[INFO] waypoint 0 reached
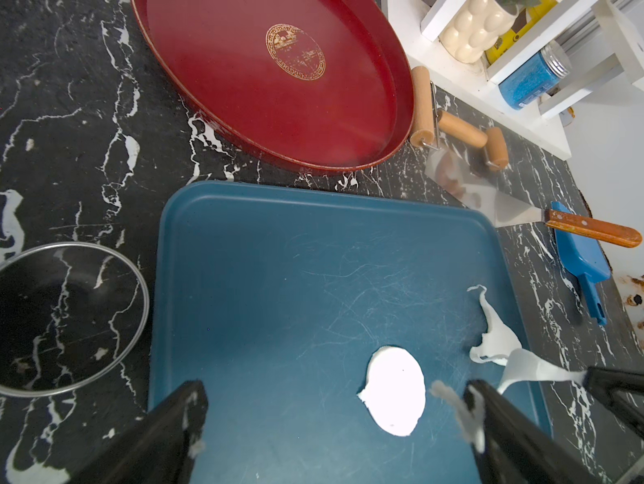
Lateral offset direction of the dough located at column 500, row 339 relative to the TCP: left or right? right
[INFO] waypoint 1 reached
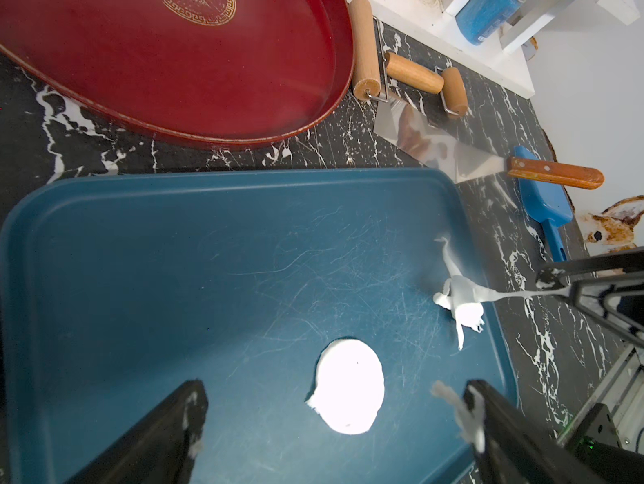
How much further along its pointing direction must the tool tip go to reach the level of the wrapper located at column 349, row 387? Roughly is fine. 77mm
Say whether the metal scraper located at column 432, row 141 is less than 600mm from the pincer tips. yes
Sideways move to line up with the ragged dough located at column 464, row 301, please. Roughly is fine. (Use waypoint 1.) right 128mm
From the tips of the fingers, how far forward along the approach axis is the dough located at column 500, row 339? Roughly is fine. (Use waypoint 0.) 163mm
